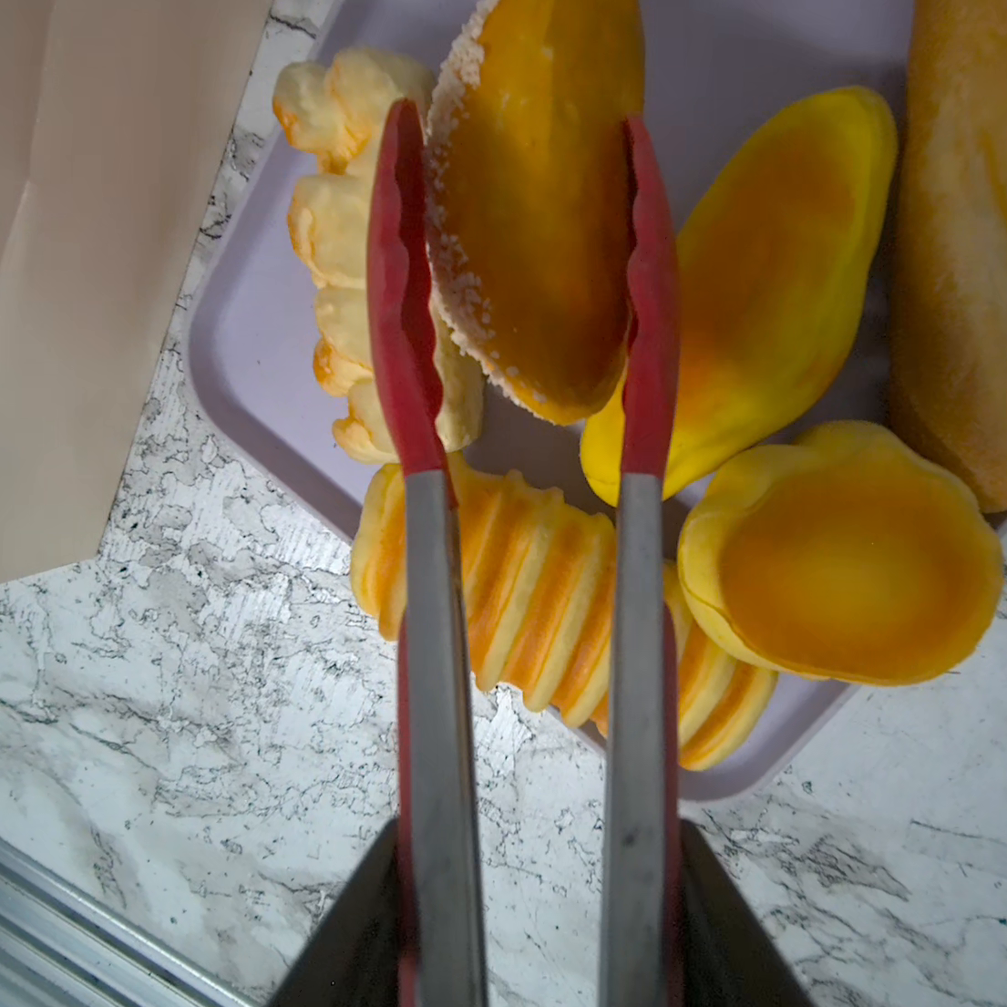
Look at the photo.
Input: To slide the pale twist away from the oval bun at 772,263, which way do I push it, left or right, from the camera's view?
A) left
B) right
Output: A)
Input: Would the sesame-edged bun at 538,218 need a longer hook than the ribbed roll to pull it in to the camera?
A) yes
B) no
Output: B)
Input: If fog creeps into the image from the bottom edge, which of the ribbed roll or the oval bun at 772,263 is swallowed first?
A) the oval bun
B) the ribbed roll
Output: B)
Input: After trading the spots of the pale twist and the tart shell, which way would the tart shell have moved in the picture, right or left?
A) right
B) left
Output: B)
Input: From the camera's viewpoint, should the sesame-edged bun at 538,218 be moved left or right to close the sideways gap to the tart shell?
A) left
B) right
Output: B)
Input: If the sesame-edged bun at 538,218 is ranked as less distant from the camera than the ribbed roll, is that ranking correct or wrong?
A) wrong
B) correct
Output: B)
